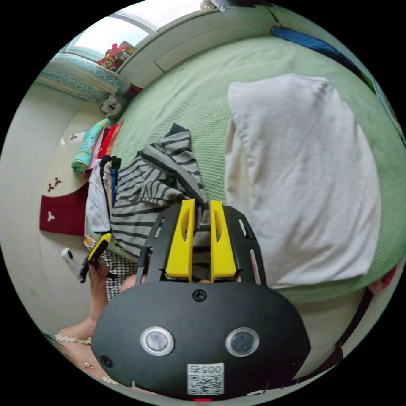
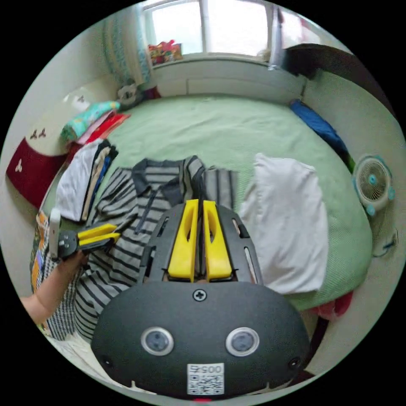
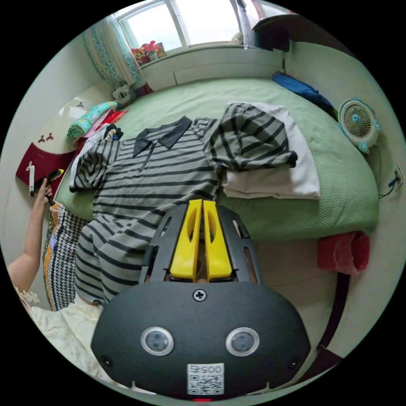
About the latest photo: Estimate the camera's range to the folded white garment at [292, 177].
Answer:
~8.7 inches
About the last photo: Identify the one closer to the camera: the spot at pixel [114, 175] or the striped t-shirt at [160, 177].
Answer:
the striped t-shirt at [160, 177]
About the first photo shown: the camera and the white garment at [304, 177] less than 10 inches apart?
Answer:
yep
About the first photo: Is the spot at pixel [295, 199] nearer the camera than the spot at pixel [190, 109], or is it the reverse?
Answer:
the spot at pixel [295, 199]
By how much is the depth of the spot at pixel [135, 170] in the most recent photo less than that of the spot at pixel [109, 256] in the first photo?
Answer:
13.2 inches
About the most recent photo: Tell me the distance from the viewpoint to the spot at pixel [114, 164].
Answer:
~16.6 inches
